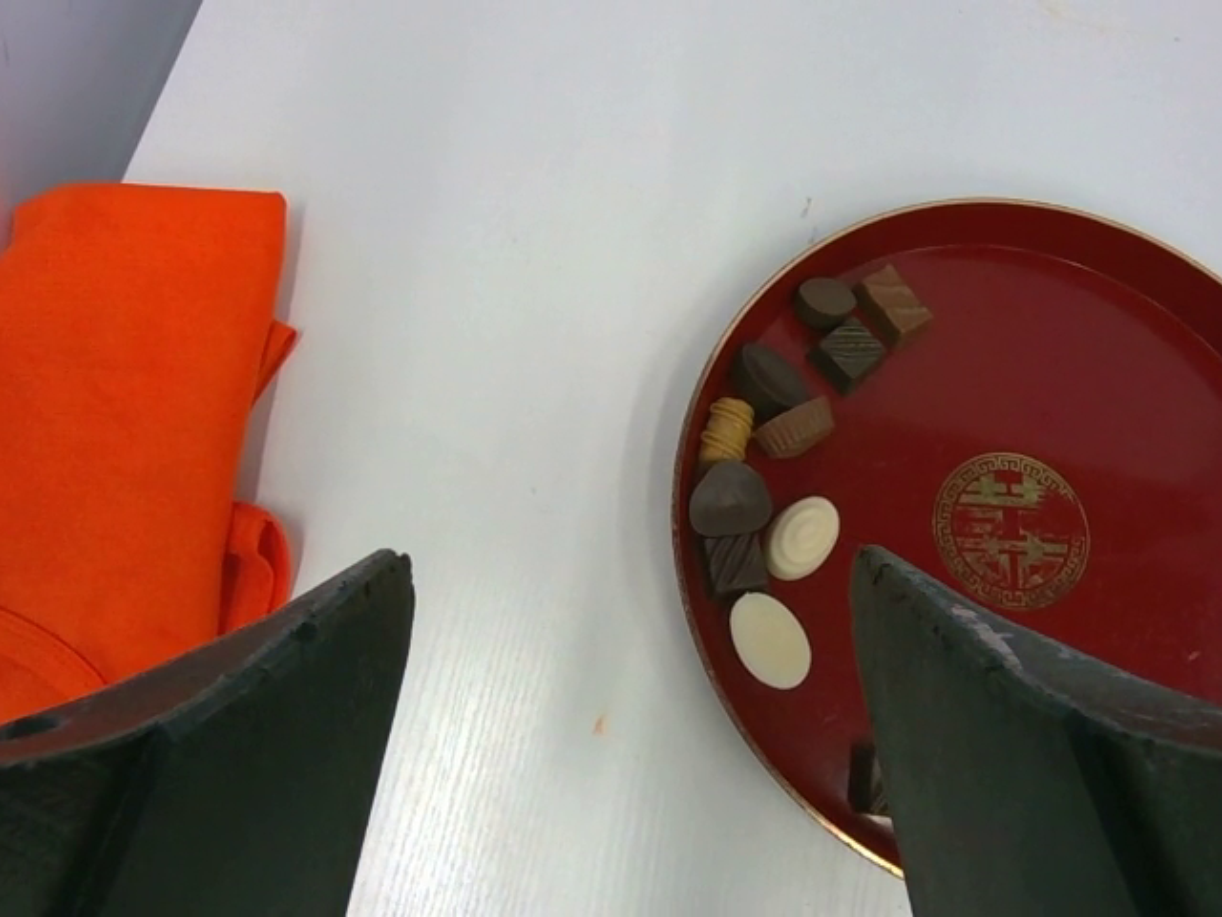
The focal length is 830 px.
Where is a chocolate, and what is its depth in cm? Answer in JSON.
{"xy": [802, 535], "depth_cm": 34.4}
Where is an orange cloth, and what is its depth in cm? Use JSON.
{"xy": [25, 421], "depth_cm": 33.7}
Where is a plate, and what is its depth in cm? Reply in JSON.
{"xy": [1156, 384], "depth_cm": 38.3}
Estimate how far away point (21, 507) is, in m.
0.328
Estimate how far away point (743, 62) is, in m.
0.426
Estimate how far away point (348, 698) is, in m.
0.114
